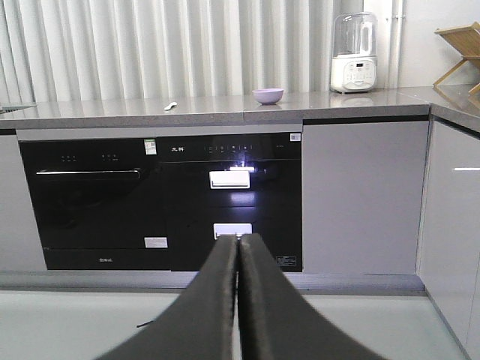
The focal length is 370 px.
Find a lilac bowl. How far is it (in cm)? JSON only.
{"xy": [267, 96], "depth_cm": 153.1}
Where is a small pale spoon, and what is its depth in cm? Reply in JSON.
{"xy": [170, 105], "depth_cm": 165.9}
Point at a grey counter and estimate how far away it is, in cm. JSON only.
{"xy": [346, 106], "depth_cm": 138.9}
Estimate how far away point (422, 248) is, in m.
1.496
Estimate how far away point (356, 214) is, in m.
1.516
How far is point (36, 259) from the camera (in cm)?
174.1
